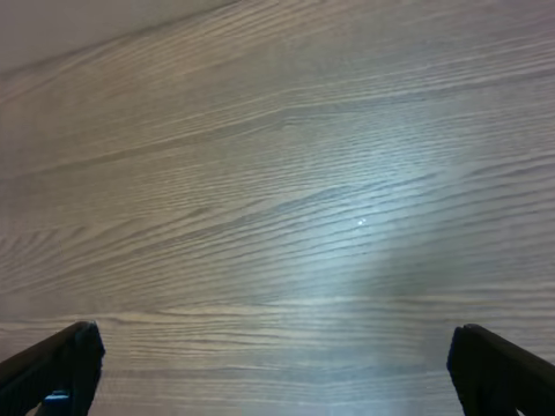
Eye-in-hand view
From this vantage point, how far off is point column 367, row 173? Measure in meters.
0.410 m

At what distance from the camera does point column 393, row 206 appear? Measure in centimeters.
40.0 cm

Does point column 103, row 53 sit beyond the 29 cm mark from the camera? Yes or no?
yes

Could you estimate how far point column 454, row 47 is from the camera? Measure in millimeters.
394 mm

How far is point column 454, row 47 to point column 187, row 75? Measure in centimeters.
31.5 cm

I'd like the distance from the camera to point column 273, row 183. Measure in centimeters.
43.9 cm

